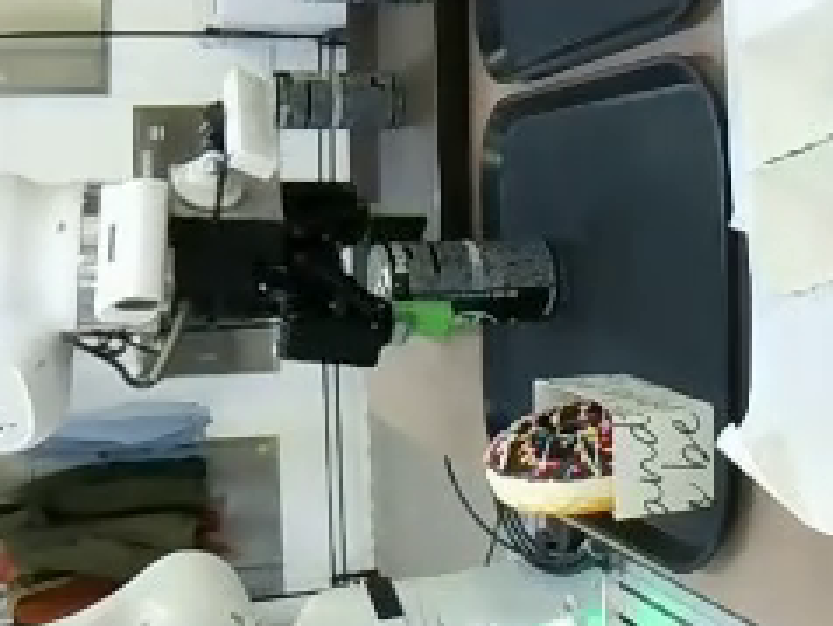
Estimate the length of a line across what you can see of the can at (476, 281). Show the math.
Real size: about 12.2 cm
Edges: (365, 281), (558, 281)
Size in the image = 558 - 365 = 193 px
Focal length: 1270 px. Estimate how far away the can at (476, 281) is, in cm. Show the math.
Distance = focal length * real size / size in the image = 1270 * 12.2 / 193 = 80.3 cm
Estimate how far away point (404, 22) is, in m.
1.08
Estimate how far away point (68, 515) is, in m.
4.09
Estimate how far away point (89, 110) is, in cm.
397.9
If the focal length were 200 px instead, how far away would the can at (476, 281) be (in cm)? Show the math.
Distance = focal length * real size / size in the image = 200 * 12.2 / 193 = 12.6 cm
